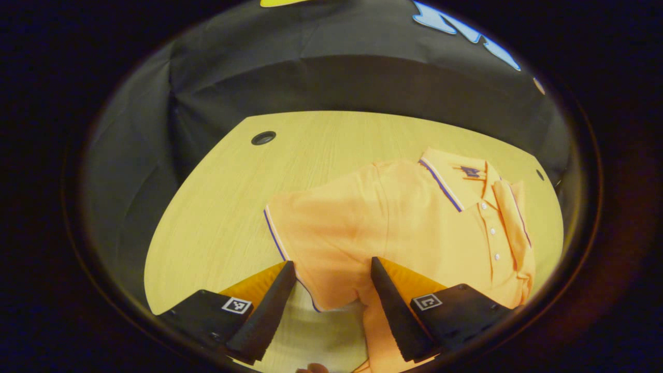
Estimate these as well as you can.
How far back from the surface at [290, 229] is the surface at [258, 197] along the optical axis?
It's 5.4 cm deeper.
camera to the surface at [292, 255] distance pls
Maybe 15.4 cm.
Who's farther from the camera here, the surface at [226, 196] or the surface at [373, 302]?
The surface at [226, 196] sits farther back.
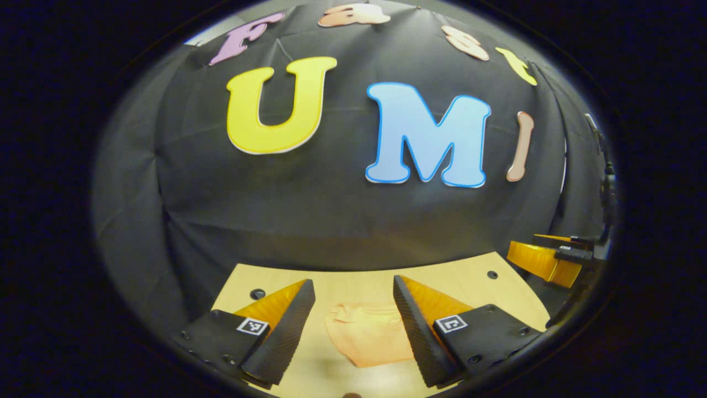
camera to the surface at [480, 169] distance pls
Maybe 32.8 cm.
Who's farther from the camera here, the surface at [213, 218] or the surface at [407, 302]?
The surface at [213, 218] sits farther back.
